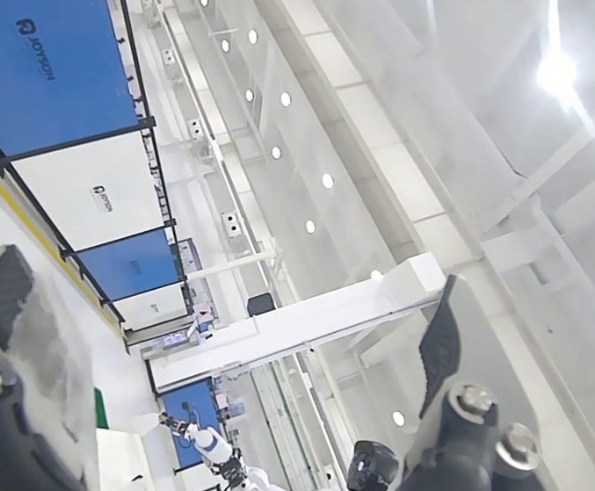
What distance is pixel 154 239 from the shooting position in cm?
402.8

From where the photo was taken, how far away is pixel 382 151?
204.83 inches

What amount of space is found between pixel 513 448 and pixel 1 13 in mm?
2617

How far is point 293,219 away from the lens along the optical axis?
701.6cm

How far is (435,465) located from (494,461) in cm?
1.4

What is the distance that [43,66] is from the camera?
2.182m

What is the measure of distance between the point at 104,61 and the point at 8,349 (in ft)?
8.895

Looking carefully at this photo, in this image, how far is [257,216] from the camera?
6.937 meters

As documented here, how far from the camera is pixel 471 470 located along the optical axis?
0.073 m

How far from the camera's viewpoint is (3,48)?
2008 mm

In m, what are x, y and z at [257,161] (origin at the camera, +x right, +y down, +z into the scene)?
(-0.654, -1.424, 7.114)

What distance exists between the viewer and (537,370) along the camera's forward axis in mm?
4230

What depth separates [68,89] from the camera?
235.7cm

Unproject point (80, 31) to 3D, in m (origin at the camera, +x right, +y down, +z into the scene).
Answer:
(-1.156, -1.161, 2.120)

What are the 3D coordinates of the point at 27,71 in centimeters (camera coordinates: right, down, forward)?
(-150.3, -98.8, 216.7)
